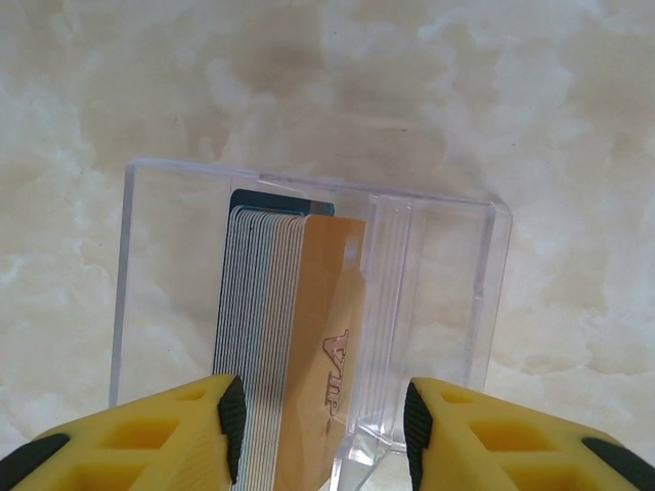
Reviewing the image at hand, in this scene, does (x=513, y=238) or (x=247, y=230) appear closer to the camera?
(x=247, y=230)

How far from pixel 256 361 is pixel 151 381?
0.378ft

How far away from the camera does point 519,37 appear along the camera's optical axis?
0.485 feet

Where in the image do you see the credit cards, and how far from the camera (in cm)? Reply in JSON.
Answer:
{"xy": [261, 318], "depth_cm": 9.2}

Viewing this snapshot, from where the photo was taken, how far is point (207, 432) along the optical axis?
0.068 meters

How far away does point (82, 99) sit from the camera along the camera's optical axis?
7.04 inches

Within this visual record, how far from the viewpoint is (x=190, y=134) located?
172 millimetres

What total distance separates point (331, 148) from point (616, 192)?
0.353 feet

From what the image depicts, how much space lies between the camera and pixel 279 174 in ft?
0.546

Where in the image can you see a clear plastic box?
(450, 285)

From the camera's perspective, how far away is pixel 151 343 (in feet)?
0.597

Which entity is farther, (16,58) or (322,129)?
(16,58)

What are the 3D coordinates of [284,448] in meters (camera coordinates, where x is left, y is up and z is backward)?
(0.009, -0.049, -0.097)

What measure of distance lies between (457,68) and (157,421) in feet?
0.499

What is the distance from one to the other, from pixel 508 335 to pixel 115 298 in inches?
6.69

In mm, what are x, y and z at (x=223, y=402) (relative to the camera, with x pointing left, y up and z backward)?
(19, -30, -78)

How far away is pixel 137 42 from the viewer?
17.2 cm

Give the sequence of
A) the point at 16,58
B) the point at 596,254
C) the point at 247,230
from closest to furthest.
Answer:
1. the point at 247,230
2. the point at 596,254
3. the point at 16,58

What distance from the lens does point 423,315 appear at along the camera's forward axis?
161mm
